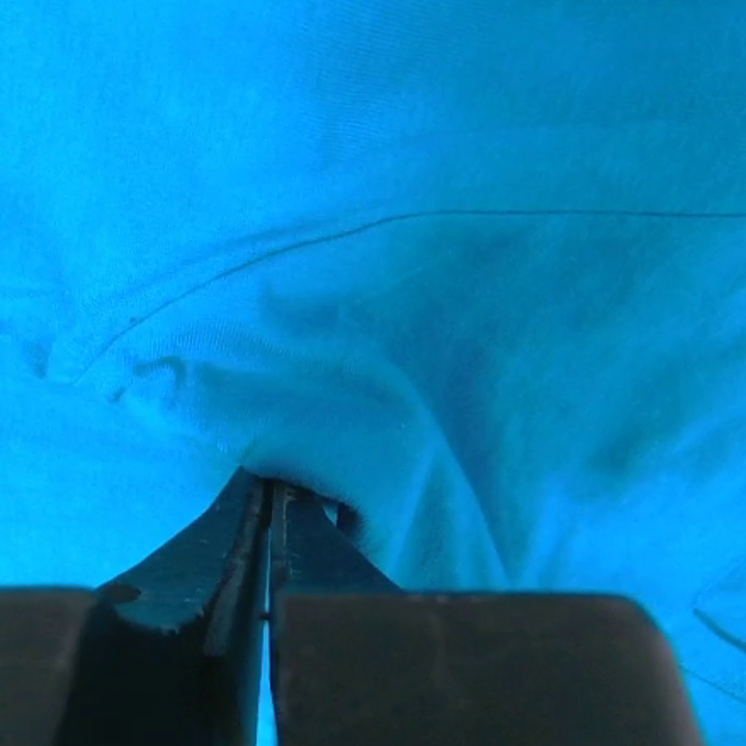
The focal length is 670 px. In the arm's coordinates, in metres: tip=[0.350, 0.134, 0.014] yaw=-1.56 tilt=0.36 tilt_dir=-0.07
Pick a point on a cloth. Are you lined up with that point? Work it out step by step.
Cloth: pixel (301, 408)
Where the gripper would land: (274, 471)
Offset right in the picture ~ 0.006 m
Offset up in the picture ~ 0.018 m
Picture right, in the arm's axes = (cos(yaw), sin(yaw)) = (cos(-1.56), sin(-1.56)) = (0.011, -1.000)
Picture up, in the arm's axes = (-sin(yaw), cos(yaw)) = (1.000, 0.011)
Move = offset right * picture right + offset up * picture up = 0.006 * (0.011, -1.000) + 0.018 * (1.000, 0.011) = (0.018, -0.006) m
New position = tip + move = (0.350, 0.134) + (0.018, -0.006) = (0.368, 0.128) m
Length of the move = sqrt(0.018**2 + (-0.006)**2) = 0.019 m
Lined up (within 0.02 m)? 0.019 < 0.02, so yes
